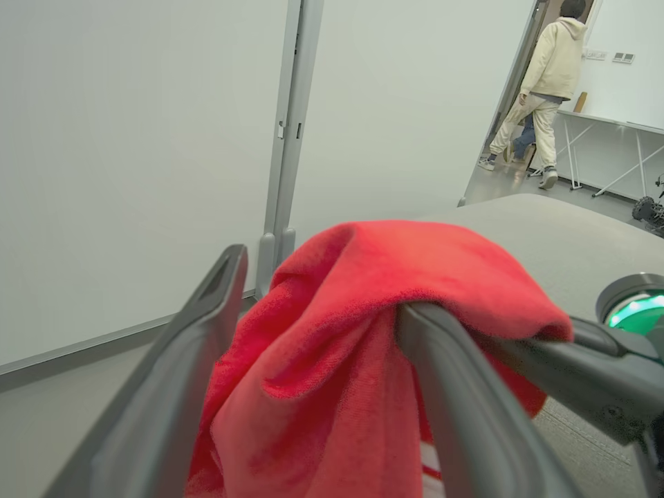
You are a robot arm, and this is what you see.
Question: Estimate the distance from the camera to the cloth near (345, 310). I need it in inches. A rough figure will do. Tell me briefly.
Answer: Around 4 inches.

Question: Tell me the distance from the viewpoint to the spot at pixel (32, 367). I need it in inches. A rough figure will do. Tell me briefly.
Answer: 24 inches, roughly.

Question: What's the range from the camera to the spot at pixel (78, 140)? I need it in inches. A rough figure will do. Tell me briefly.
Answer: Estimated at 18 inches.

